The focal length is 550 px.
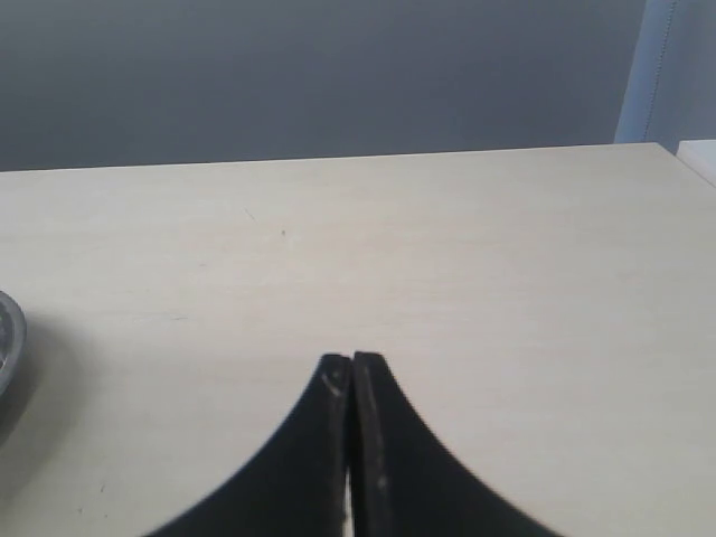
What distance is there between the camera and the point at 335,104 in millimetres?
884

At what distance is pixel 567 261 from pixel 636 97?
57.2 centimetres

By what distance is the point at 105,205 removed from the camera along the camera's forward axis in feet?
1.802

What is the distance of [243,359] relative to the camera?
360 millimetres

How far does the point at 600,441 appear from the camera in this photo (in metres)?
0.300

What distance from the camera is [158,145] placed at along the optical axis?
91.8 centimetres

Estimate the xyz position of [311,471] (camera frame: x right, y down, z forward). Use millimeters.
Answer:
(-6, 30, 73)

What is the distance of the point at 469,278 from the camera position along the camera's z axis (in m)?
0.428

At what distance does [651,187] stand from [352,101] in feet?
1.584

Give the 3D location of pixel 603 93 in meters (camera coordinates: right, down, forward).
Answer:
(0.388, -0.241, 0.875)

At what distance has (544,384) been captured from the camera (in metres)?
0.334

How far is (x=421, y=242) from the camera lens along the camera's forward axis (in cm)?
47.4

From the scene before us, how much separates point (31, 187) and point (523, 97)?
0.697 meters

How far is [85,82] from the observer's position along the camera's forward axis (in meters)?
0.844

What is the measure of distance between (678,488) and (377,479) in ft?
0.902

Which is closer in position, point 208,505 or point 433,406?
point 208,505

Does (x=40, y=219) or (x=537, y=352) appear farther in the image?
(x=40, y=219)

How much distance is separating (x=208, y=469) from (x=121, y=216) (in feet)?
1.026

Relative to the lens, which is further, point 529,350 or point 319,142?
point 319,142

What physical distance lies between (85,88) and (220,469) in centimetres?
74.8

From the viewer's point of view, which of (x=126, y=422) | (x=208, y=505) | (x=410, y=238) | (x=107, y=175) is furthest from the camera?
(x=107, y=175)

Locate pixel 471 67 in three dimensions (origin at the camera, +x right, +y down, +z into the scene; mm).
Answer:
(177, -275, 853)

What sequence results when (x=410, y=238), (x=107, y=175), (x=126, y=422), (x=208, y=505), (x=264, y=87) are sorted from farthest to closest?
(x=264, y=87)
(x=107, y=175)
(x=410, y=238)
(x=126, y=422)
(x=208, y=505)
